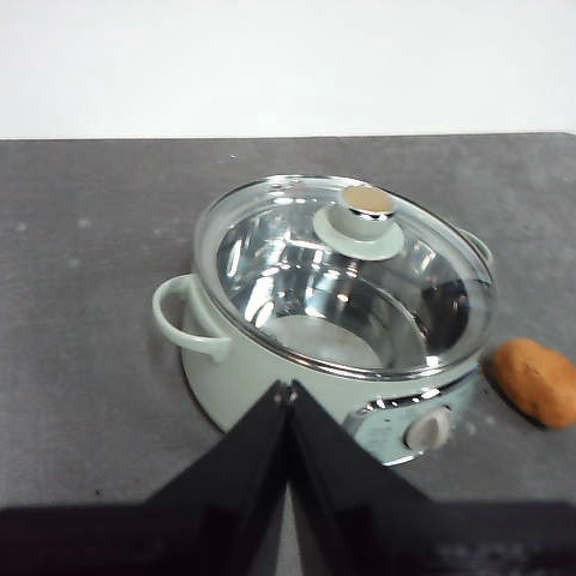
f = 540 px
Input: If a push sent the lid sliding toward the orange-brown oval potato, which direction would it head from the camera's viewpoint, left or right?
Output: right
Input: To blur out the orange-brown oval potato for privacy, which half of the image can stay sharp, left or right?
Output: left
Input: Which of the lid or the orange-brown oval potato has the larger y coordinate if y increases downward in the image?
Output: the orange-brown oval potato
Input: If the lid were moved across to the opposite side of the gripper, which way would it go in the image, right or left?
Output: left
